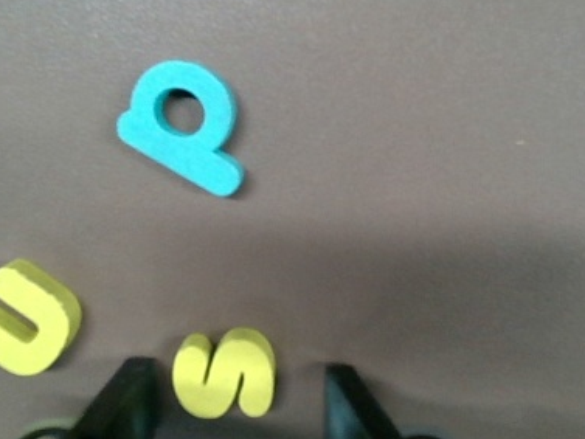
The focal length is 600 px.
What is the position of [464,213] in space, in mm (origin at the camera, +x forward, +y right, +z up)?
(147, 42, 2)

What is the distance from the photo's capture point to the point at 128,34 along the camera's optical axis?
142mm

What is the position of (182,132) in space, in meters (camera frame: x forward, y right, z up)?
(0.144, -0.027, 0.021)

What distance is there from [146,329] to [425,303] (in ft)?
0.23

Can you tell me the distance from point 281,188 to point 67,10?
0.223 ft

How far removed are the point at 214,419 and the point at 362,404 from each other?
45 mm

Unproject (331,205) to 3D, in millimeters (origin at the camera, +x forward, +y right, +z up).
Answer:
(147, 9, 4)

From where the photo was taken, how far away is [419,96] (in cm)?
14.2

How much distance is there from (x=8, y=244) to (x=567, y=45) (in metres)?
0.14

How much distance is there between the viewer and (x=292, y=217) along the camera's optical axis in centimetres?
14.8

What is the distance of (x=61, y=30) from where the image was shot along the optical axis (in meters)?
0.14

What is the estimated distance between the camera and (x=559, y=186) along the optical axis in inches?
5.69

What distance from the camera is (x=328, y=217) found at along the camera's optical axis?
5.83 inches

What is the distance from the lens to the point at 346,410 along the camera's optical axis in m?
0.13

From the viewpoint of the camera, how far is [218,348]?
0.493 feet

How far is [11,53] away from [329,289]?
0.321 ft

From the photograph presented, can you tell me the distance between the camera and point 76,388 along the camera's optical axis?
6.26 inches

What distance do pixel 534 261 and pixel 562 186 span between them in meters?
0.02
